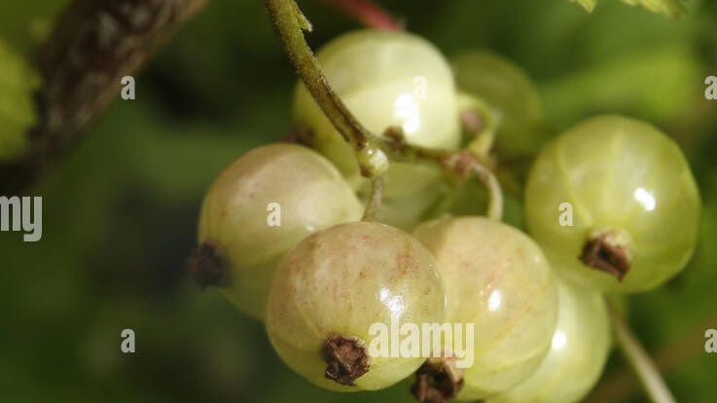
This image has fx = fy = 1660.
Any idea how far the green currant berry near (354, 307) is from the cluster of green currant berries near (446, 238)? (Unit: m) 0.010 metres
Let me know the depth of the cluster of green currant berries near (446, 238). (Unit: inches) 3.6 inches
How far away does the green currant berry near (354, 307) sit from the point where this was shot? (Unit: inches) 3.3 inches
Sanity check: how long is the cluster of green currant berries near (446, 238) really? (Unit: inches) 1.1 inches
